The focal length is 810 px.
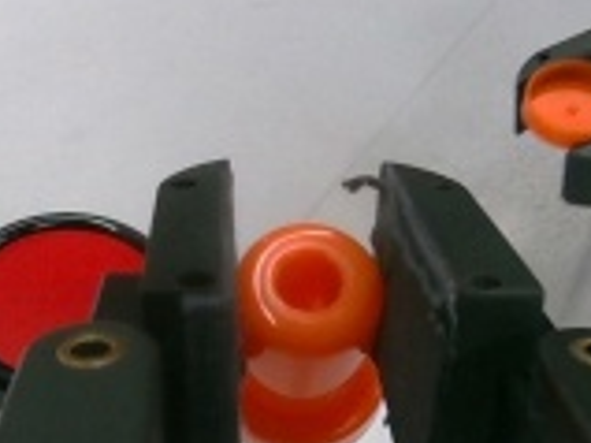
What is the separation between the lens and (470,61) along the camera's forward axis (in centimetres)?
38.3

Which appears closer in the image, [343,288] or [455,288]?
[455,288]

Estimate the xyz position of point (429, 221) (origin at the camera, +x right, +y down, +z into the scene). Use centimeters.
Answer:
(1.6, 0.0, 9.7)

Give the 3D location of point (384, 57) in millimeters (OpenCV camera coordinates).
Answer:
(39, -72, 372)

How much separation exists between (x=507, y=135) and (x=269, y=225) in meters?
0.12

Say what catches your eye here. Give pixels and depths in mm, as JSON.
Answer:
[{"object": "cap", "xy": [574, 106], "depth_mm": 228}, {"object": "small orange bottle", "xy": [310, 344], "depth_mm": 101}]

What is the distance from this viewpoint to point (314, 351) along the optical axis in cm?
10.1

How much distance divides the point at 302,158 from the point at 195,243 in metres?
0.22

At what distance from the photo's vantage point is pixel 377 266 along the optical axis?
0.351 feet

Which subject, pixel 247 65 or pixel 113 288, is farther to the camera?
pixel 247 65

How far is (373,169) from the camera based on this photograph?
0.31 m

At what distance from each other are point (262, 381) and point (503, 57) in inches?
12.54

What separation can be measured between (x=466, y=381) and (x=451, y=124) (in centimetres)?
27.1

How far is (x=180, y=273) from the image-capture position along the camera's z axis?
0.08 metres

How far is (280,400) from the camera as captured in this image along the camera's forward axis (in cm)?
10.7

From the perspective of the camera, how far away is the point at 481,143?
13.33 inches

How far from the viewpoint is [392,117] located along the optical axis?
0.34 m

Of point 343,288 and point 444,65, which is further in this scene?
point 444,65
